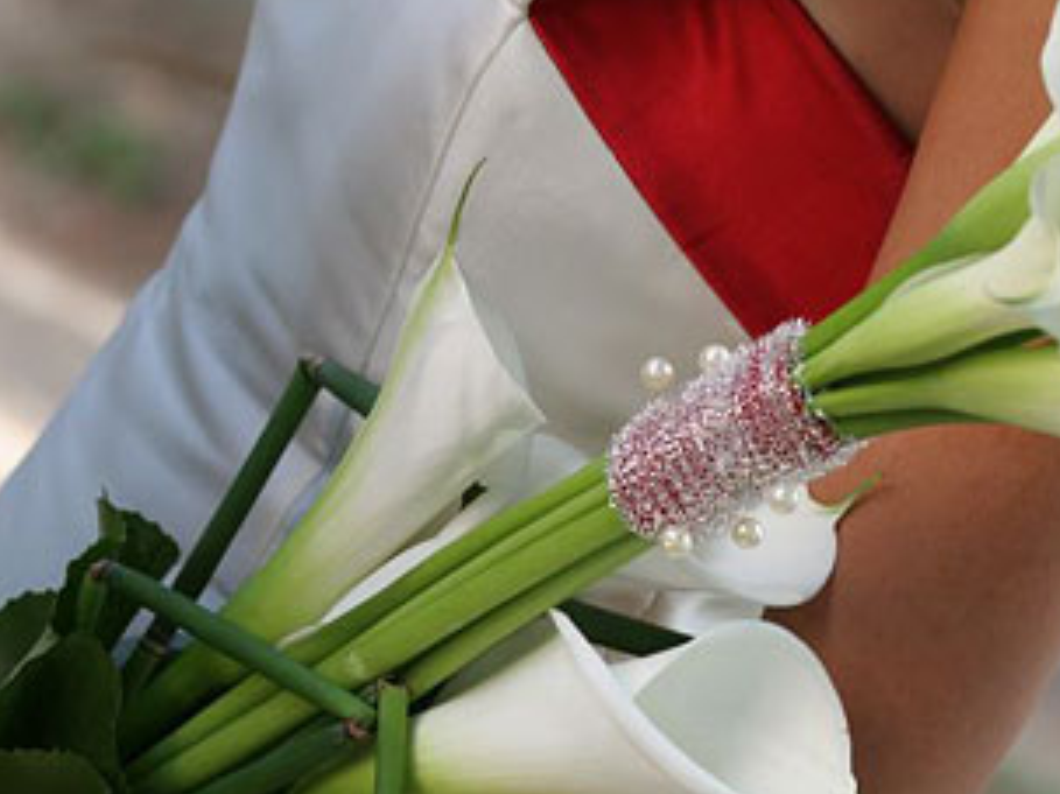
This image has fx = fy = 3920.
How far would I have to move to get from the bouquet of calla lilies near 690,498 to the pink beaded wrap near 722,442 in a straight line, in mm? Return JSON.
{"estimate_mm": 16}
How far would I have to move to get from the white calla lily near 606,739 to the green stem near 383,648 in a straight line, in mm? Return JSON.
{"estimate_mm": 84}
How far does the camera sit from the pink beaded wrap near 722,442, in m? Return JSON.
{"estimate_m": 0.989}
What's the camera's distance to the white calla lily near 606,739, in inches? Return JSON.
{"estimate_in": 38.5}
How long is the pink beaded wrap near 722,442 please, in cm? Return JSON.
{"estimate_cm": 5.6}
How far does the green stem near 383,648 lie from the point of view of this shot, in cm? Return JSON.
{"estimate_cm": 103.4}
